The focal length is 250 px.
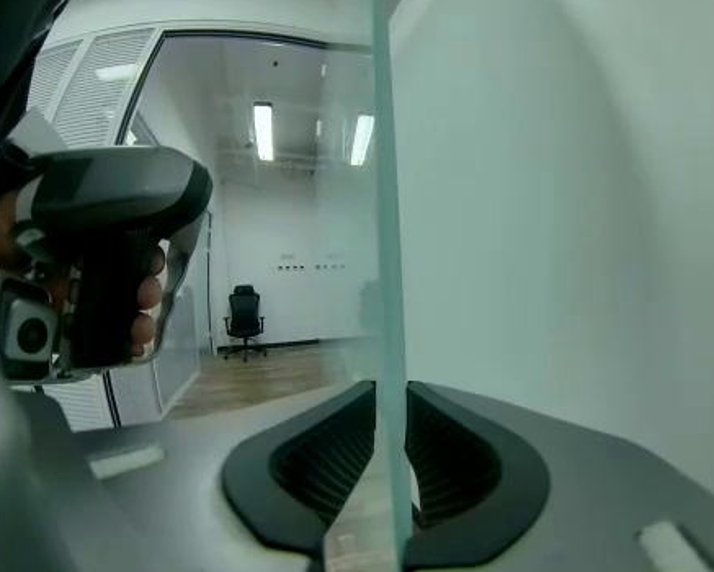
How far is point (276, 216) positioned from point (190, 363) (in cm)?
246.8

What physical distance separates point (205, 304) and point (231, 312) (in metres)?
0.368

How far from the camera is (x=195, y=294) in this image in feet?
9.095

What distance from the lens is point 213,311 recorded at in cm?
344.0

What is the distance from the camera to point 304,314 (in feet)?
13.062

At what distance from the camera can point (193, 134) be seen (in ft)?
7.455

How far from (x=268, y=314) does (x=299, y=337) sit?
23.61 inches

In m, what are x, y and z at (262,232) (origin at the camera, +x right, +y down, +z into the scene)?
(-1.502, -0.813, 3.791)

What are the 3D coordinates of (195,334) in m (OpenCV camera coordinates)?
(-1.854, 0.562, 2.646)

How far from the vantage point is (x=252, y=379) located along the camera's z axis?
8.438ft

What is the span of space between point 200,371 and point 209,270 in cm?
144.1

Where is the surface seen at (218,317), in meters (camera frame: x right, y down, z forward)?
(-2.024, 0.476, 3.459)

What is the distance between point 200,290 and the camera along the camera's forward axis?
9.770 ft

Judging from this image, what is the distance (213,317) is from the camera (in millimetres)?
3421

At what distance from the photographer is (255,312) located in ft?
11.342

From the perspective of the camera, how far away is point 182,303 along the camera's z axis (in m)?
2.338
